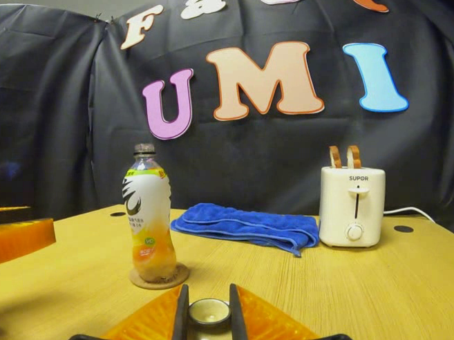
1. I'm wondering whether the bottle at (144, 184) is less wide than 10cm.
Yes.
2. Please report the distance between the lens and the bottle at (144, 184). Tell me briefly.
The bottle at (144, 184) appears at a camera distance of 25.7cm.
